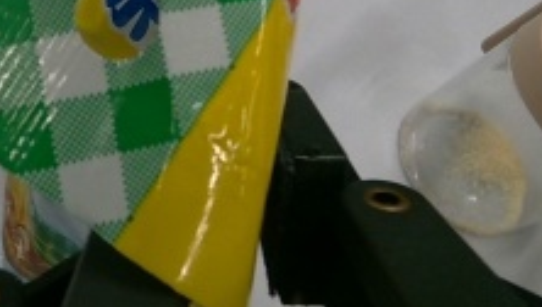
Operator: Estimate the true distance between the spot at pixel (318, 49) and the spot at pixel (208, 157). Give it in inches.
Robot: around 9.6in
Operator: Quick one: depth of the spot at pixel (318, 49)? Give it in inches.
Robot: around 11.9in
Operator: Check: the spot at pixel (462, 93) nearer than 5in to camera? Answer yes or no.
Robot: no
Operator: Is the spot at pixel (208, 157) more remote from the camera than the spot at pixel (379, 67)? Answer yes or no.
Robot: no
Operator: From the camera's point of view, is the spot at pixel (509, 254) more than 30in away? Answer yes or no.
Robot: no
